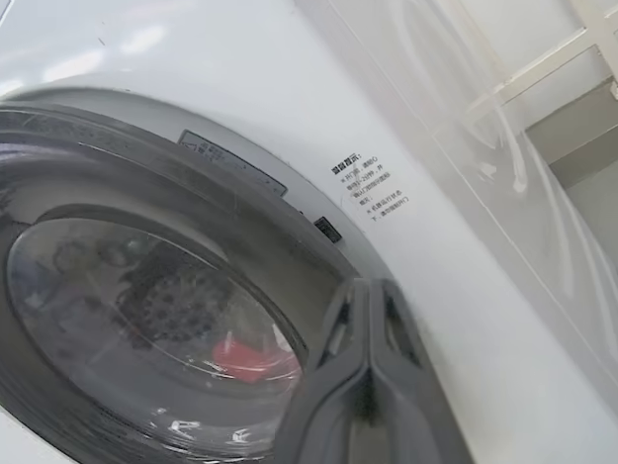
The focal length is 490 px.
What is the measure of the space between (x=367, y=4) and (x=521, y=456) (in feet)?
1.280

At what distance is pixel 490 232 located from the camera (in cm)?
32.5

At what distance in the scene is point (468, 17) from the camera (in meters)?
0.963

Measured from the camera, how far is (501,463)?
41.9 cm

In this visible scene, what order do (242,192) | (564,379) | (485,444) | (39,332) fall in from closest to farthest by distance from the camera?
(242,192) < (564,379) < (485,444) < (39,332)

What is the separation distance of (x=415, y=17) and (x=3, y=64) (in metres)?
0.342

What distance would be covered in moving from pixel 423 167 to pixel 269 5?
125mm

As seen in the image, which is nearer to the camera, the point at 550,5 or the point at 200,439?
the point at 200,439

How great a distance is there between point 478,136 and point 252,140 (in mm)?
223

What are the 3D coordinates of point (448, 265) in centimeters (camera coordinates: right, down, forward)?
(9.2, 2.3, 31.3)

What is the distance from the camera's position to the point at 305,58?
0.265 metres

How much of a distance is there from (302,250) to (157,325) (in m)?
0.327

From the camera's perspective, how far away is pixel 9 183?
334 mm

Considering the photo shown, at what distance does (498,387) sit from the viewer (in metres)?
0.364

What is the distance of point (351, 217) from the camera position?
315mm

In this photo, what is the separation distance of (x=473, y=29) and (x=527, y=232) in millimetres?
730

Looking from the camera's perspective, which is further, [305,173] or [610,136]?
[610,136]

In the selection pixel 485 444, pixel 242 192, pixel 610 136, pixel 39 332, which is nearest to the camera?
pixel 242 192

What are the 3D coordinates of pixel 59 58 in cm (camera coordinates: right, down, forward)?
(-15.6, -10.9, 31.3)

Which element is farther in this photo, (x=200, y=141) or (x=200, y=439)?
(x=200, y=439)

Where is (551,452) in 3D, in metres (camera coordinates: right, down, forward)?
(0.202, 0.185, 0.392)

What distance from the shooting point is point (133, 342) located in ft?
1.850

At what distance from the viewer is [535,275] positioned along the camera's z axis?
1.166ft
